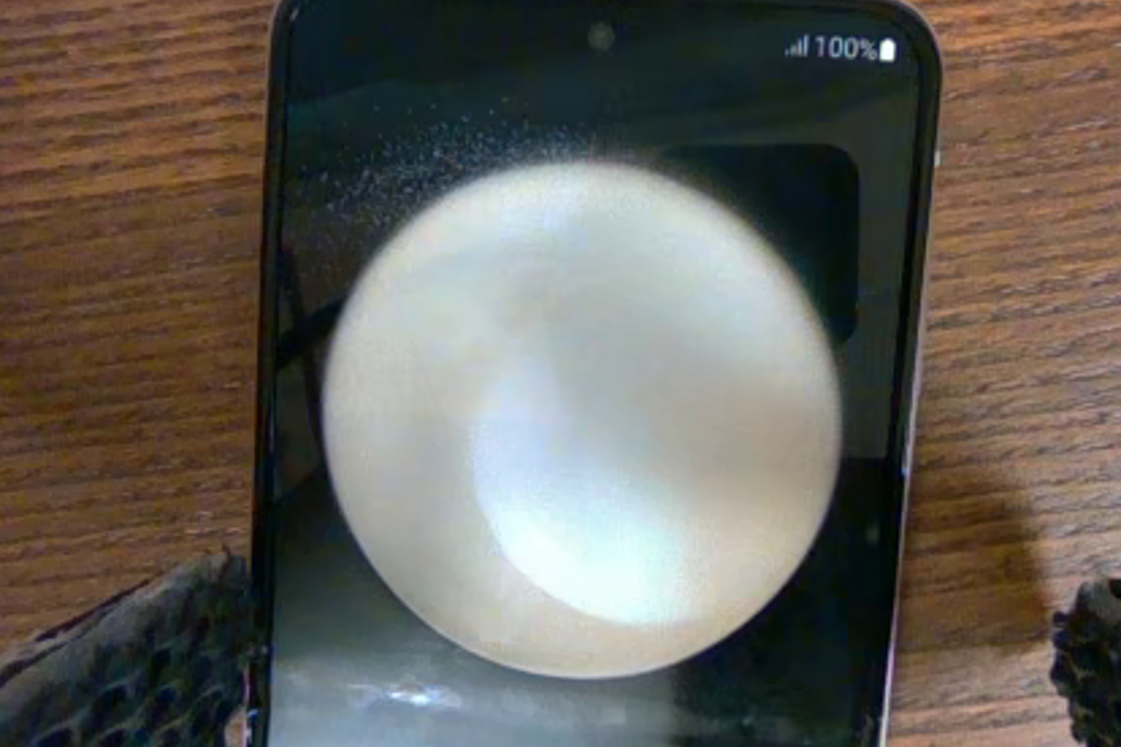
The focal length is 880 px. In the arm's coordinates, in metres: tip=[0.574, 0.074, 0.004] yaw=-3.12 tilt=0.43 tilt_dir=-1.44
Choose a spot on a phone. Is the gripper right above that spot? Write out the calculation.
Phone: at (461, 74)
Spot straight below the gripper: (667, 614)
Error right in the image ≈ -0.023 m
Error up in the image ≈ 0.059 m
Image right, in the arm's axes = (cos(yaw), sin(yaw)) = (cos(-3.12), sin(-3.12)) = (-1.000, -0.022)
Image up, in the arm's axes = (-sin(yaw), cos(yaw)) = (0.022, -1.000)
Move = error right * image right + error up * image up = -0.023 * (-1.000, -0.022) + 0.059 * (0.022, -1.000) = (0.024, -0.058) m
Target = tip + move = (0.574, 0.074) + (0.024, -0.058) = (0.598, 0.016) m
Distance to move = sqrt(0.024^2 + (-0.058)^2) = 0.063 m
Lined up (within 0.02 m)? 0.063 >= 0.02, so no
